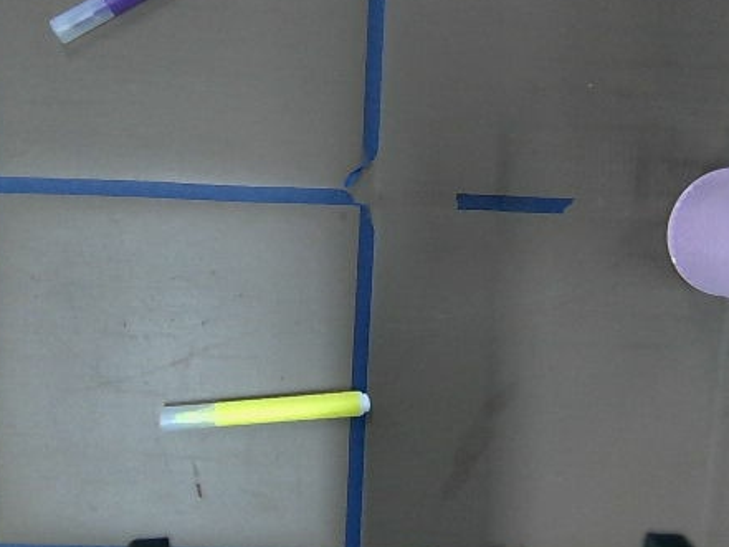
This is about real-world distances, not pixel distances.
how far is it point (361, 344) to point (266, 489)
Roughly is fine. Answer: About 115 millimetres
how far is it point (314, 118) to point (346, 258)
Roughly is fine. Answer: About 90 millimetres
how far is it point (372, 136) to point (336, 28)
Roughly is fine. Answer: About 69 millimetres
